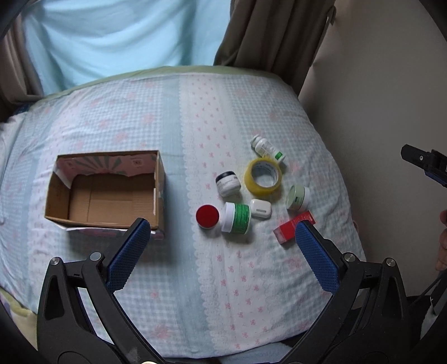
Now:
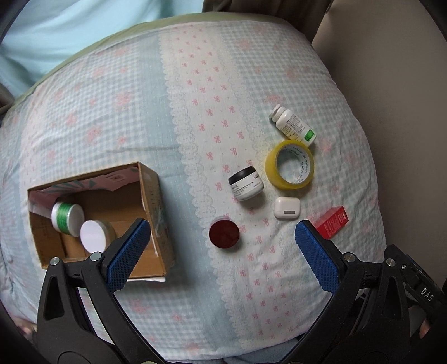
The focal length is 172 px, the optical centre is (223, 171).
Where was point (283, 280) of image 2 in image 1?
[256, 271]
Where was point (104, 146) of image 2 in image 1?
[128, 146]
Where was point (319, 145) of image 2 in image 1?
[289, 166]
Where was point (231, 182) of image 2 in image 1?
[217, 180]
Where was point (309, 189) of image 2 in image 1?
[279, 198]
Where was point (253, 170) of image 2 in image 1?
[234, 174]
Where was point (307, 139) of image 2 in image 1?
[277, 158]
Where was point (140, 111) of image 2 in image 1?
[159, 129]
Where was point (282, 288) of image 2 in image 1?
[254, 279]
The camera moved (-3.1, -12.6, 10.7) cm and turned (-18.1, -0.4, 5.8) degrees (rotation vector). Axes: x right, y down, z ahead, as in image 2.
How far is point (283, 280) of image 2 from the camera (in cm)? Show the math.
Match in image 1: (256, 271)
Lens distortion: too large to triangulate
Depth ≈ 29.7 cm
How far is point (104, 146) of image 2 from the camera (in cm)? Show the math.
Match in image 1: (128, 146)
Lens distortion: too large to triangulate
Depth ≈ 30.9 cm
